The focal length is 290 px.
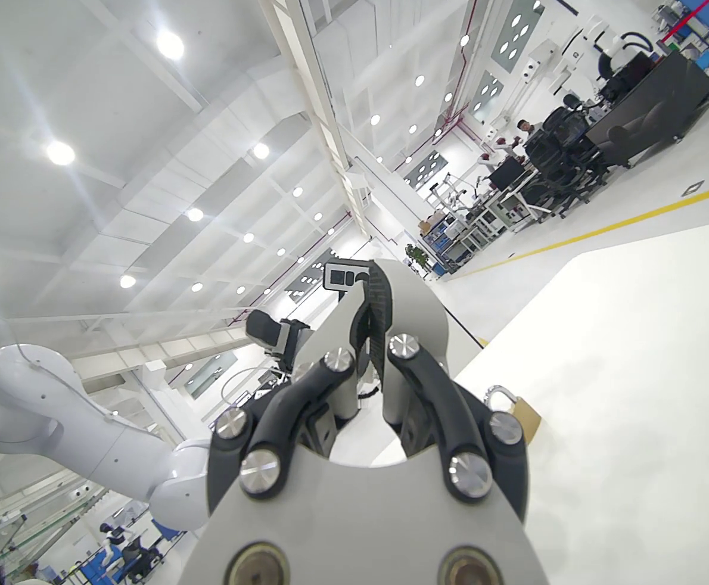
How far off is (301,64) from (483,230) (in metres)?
4.81

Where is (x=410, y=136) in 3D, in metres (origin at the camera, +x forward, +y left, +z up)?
(6.299, -1.328, 3.597)

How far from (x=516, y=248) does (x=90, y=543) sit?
7734 mm

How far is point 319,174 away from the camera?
516.2 centimetres

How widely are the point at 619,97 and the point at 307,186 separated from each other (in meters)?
4.48

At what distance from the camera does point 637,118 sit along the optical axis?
2.55 meters

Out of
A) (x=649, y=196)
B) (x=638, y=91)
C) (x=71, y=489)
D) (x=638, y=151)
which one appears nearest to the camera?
(x=649, y=196)

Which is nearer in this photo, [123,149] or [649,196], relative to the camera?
[649,196]

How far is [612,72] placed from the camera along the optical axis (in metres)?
2.60

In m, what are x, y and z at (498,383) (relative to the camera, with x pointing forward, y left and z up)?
(0.440, -0.227, -0.142)

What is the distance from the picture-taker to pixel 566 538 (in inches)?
7.47

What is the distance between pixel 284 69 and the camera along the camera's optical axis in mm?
2770

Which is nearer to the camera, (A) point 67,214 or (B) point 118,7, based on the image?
(B) point 118,7

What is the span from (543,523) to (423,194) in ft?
22.69

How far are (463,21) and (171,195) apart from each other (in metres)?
5.36

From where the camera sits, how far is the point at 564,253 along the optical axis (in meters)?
2.61

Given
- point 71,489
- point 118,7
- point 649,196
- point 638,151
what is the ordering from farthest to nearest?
point 71,489 → point 638,151 → point 649,196 → point 118,7

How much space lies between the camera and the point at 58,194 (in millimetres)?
2458

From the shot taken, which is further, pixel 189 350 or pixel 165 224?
pixel 189 350

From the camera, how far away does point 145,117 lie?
2462mm

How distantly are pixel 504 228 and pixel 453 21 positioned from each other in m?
3.88

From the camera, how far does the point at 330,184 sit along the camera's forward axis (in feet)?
18.48

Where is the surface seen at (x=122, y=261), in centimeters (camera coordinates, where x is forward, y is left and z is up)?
(345.3, 294.3, 39.3)
